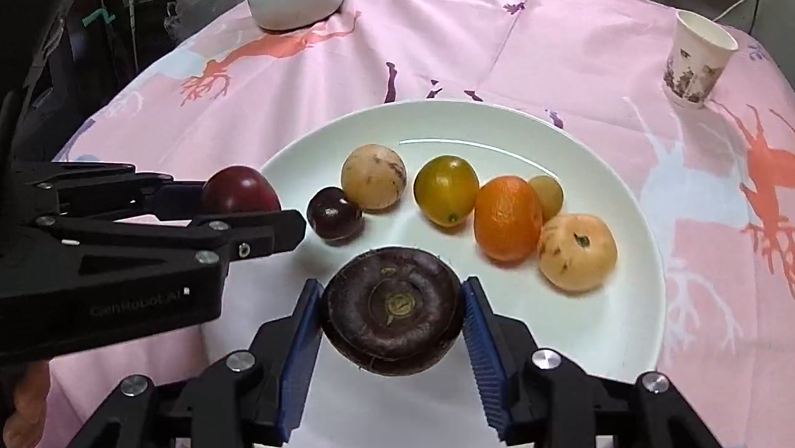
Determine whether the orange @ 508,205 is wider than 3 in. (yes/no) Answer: no
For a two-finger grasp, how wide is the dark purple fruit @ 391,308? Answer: 1.6 in
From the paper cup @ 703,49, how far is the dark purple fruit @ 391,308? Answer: 13.8 in
